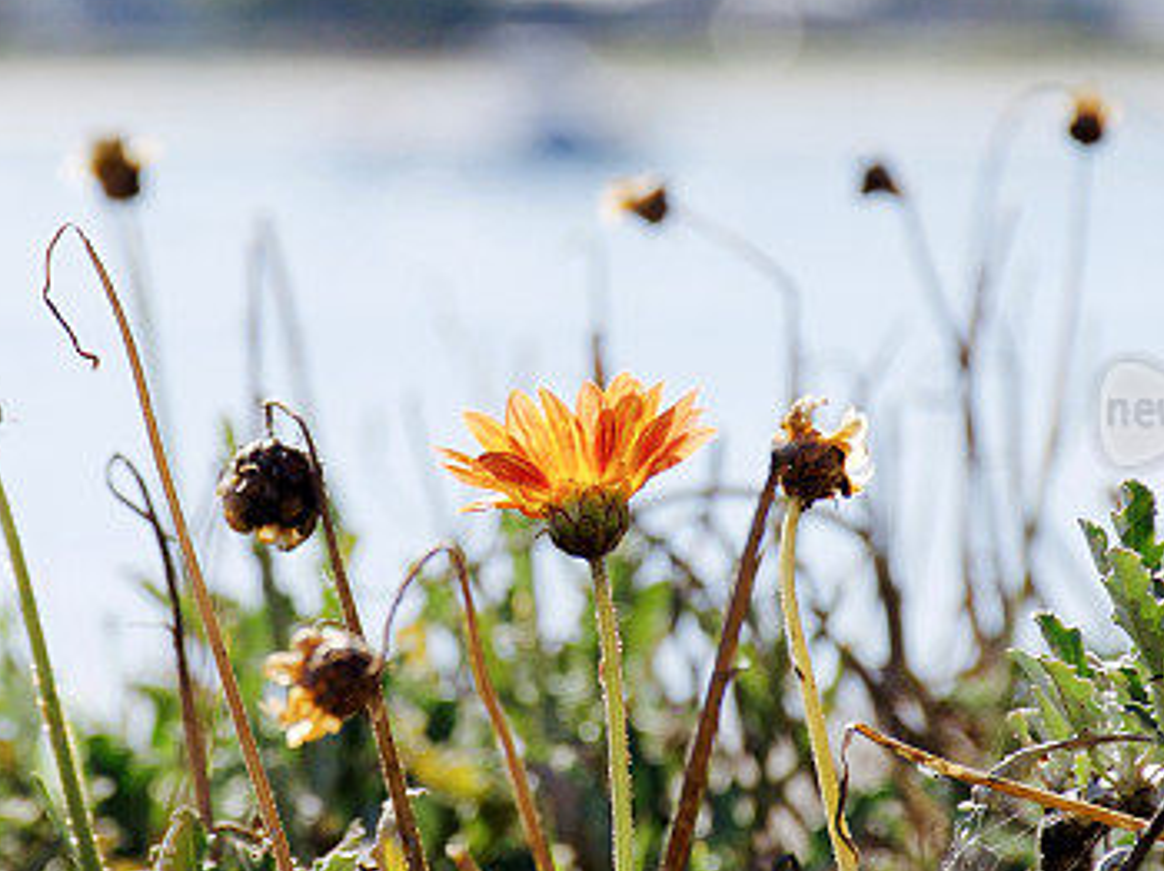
Q1. distance the orange daisy flower seen at (577, 457) and the thin green stem seen at (836, 826)
I need it in centimetres.
A1. 8.4

Q2. What is the distance between the camera and the orange daisy flower seen at (577, 457), in centimetres?
A2. 59.5

Q3. Could you check if the thin green stem seen at (836, 826) is closer to the camera than 110 cm? Return a boolean.
A3. true

Q4. I need to know if the point at (1095, 696) is closer than 200 cm to the camera. Return a boolean.
A4. true

